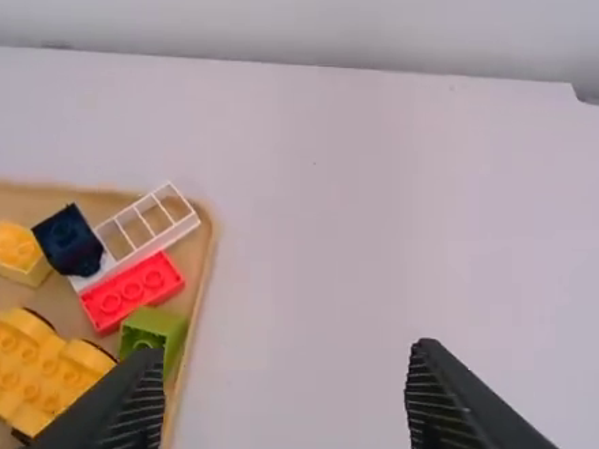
In an unmirrored copy of the camera image, which side of the yellow brick near (12, 246) would the red brick near (132, 293) appear on: right or left?
A: left B: right
Answer:
B
Dragging the dark blue brick near (67, 241) to the right in the image: toward the centre or away from the centre?
A: away from the centre B: toward the centre
Answer:
B
If a scanner moves across this frame right to left, which of the red brick near (132, 293) or the yellow brick near (12, 246) gets scanned earlier?
A: the red brick B: the yellow brick
Answer:
A
